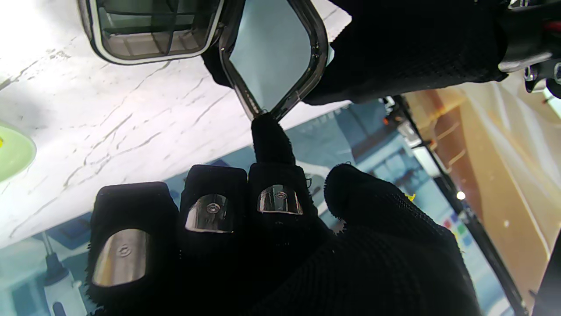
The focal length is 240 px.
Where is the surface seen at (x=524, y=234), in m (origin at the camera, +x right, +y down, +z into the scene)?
(1.225, 0.372, 1.143)

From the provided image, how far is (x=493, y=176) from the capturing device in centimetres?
123.6

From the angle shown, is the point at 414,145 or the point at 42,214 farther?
the point at 414,145

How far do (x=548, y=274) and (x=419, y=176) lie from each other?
792mm

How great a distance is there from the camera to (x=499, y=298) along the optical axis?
36.93 inches

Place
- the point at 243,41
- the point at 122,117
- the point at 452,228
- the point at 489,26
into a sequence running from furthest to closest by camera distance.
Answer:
the point at 452,228 → the point at 122,117 → the point at 243,41 → the point at 489,26

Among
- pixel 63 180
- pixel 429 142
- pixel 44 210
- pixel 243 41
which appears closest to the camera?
pixel 243 41

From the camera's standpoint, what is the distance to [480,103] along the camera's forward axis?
1.502m

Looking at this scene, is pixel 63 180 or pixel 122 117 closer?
pixel 122 117

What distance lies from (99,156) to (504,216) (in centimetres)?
159.5

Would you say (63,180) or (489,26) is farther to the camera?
(63,180)

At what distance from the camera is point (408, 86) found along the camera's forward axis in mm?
124

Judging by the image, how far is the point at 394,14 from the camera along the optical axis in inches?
4.32

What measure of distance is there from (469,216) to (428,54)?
121.0 centimetres

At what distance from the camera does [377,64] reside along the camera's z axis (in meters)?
0.119

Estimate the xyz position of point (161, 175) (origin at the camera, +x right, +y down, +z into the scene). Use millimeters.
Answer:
(-169, 27, 368)

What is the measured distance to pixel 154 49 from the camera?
11.9cm

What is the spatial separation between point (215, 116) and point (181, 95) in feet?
0.237

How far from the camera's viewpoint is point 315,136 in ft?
2.839

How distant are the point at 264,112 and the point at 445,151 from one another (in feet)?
4.299

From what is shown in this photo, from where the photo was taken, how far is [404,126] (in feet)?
3.518

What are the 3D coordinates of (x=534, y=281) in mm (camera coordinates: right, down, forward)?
(1181, 554, 1052)

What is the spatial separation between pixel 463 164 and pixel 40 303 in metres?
1.575
